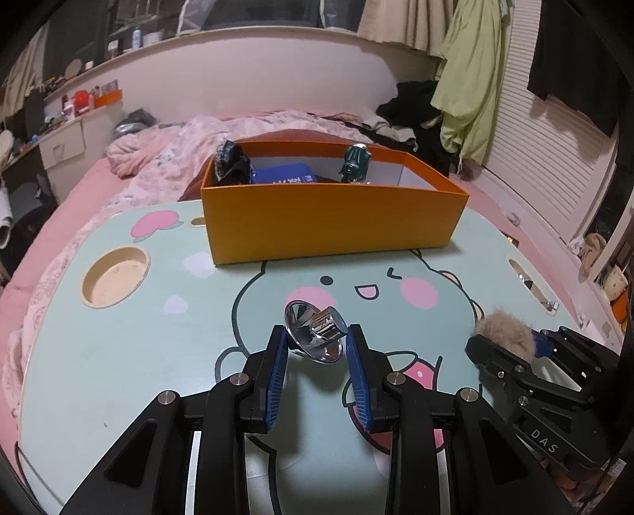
At which pixel can you see the orange box, and how far away, in metres? If it isn't there, say "can't see it". (329,222), 0.18 metres
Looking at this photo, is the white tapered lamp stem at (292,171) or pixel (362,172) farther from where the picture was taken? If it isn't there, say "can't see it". can't see it
How far would I have to move to get from pixel (434,385) to the mint cartoon lap table at (159,357) in a straight line? Round it. If it isn't there, say "can't see it". 0.18 metres
Need depth of the blue packet from the camera. Round it. If it isn't there, say "can't see it". 0.22 metres
Is the rumpled quilt at (167,147) less than 1 metre out from the lens? If it isn't there, say "can't see it". Yes
